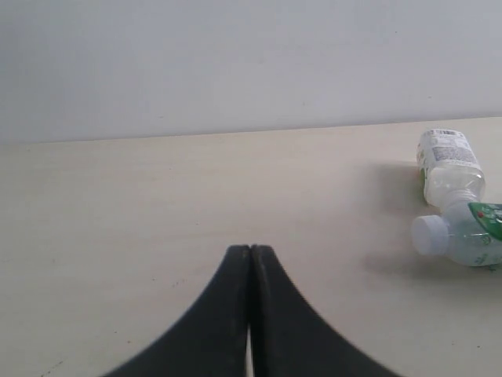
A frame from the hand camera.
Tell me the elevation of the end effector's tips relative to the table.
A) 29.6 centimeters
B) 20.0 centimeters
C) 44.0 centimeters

B)

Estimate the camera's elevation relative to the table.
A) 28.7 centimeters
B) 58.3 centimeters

A)

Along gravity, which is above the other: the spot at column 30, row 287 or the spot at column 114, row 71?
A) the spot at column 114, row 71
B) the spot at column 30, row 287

A)

